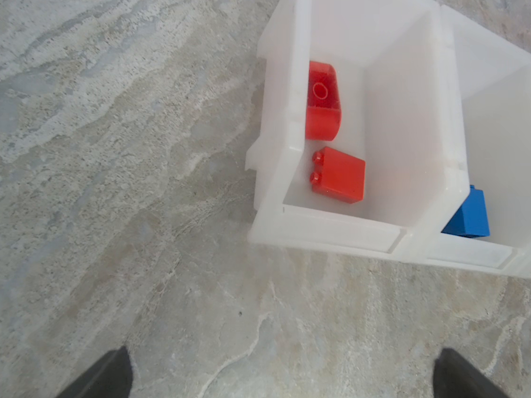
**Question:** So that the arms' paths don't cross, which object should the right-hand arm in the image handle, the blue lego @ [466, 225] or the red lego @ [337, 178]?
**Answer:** the blue lego

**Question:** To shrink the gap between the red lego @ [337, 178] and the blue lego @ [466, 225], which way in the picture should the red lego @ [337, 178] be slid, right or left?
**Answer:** right

